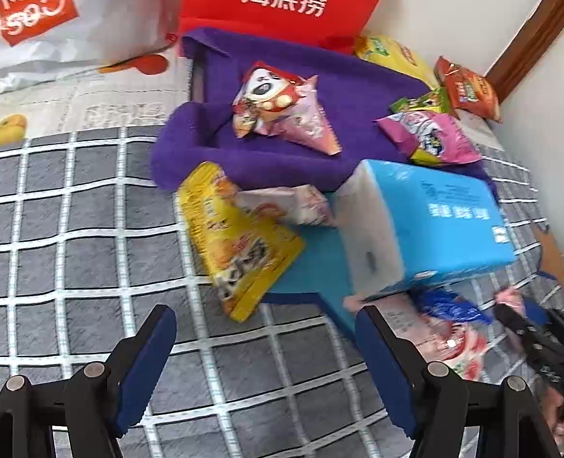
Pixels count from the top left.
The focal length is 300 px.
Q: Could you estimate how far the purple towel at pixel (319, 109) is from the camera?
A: 22.3 cm.
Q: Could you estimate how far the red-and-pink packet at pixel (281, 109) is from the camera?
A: 21.0 cm.
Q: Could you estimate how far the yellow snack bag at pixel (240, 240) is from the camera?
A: 15.8 cm.
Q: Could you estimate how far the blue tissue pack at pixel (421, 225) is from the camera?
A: 17.6 cm.
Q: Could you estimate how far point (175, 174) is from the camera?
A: 18.7 cm.
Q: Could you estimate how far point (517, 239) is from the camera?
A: 31.3 cm.
